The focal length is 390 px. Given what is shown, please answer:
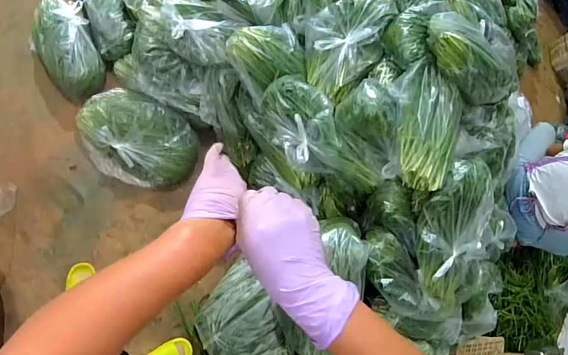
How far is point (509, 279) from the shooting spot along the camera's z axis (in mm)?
1591

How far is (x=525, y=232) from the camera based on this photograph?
1489 millimetres

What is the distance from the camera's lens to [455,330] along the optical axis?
1126 mm

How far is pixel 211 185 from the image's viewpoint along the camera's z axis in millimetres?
397

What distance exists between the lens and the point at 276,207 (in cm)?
33.3

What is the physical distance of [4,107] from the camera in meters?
1.010

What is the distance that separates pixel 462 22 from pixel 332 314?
3.593 ft

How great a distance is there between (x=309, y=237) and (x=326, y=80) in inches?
30.66

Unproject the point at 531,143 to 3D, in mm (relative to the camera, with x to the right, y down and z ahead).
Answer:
(1213, -197, 1624)

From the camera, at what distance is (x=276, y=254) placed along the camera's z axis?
0.320 metres

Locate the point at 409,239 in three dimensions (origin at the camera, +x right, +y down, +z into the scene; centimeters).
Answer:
(33.6, 15.3, 99.4)

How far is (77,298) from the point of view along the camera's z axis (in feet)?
0.835

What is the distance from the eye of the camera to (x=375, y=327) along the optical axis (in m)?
0.308

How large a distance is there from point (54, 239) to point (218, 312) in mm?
529

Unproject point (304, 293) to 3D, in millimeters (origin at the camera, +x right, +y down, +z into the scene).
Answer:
(19, 96, 323)
